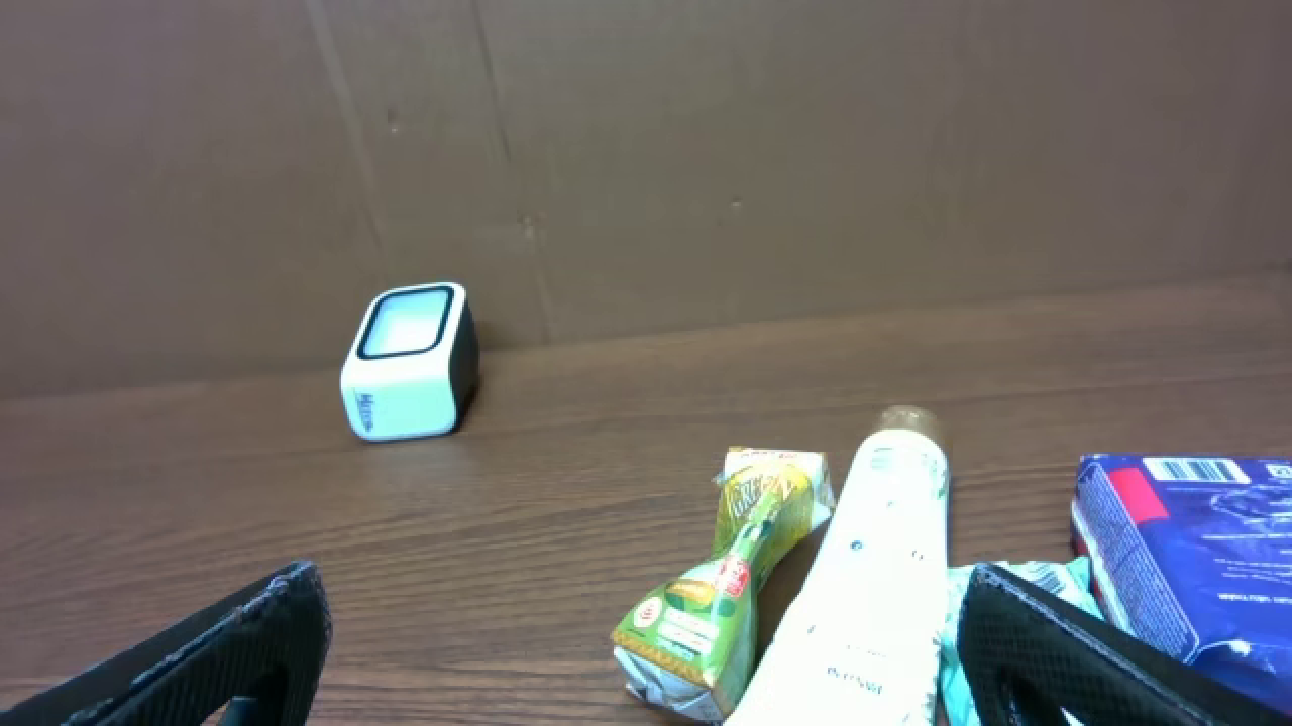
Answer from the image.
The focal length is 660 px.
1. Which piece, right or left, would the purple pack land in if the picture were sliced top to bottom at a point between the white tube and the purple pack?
right
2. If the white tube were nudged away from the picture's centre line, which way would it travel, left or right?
right
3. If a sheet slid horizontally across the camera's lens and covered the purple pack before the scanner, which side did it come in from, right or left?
right
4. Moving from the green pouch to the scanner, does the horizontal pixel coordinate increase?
no
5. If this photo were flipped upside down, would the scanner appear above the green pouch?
no
